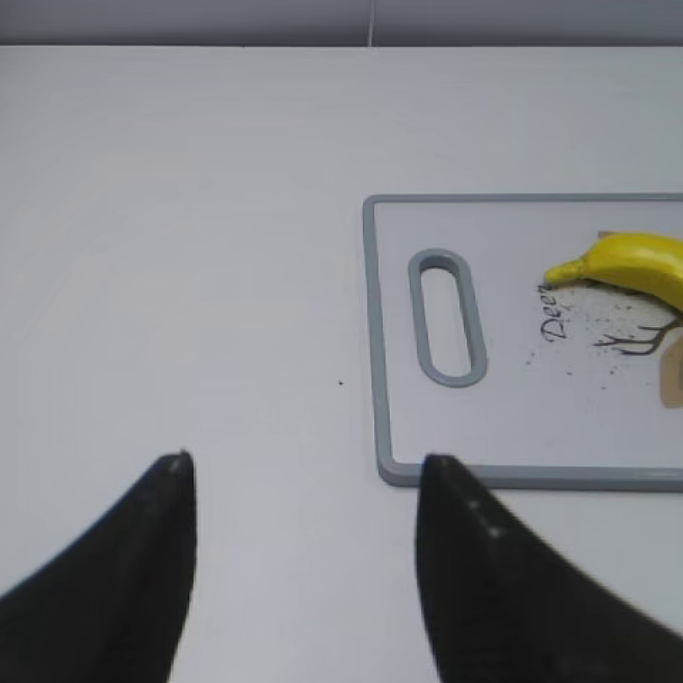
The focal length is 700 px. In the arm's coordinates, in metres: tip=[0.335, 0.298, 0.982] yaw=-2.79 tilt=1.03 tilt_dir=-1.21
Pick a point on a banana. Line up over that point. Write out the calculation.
Banana: at (668, 269)
Going straight down, the gripper lands: below the picture
Offset right in the picture ≈ 0.215 m
Offset up in the picture ≈ 0.238 m
Picture right, in the arm's axes = (cos(yaw), sin(yaw)) = (cos(-2.79), sin(-2.79)) = (-0.939, -0.344)
Picture up, in the arm's axes = (-sin(yaw), cos(yaw)) = (0.344, -0.939)
Move = offset right × picture right + offset up × picture up = 0.215 × (-0.939, -0.344) + 0.238 × (0.344, -0.939) = (-0.120, -0.297) m
New position = tip + move = (0.335, 0.298) + (-0.120, -0.297) = (0.215, 0.001) m
Distance to move = √((-0.120)² + (-0.297)²) = 0.320 m
Lined up already (within 0.02 m)? 0.320 ≥ 0.02, so no
